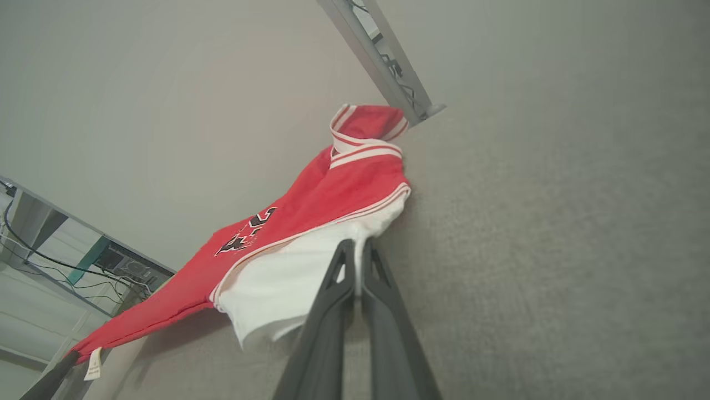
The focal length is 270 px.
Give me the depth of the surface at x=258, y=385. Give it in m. 0.172 m.
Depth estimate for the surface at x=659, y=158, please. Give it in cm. 10.9 cm.
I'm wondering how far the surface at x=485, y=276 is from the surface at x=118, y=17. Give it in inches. 27.7 in.
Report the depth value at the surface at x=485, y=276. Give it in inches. 4.9 in.
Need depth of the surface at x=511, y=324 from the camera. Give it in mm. 106 mm.
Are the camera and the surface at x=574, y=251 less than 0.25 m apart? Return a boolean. True
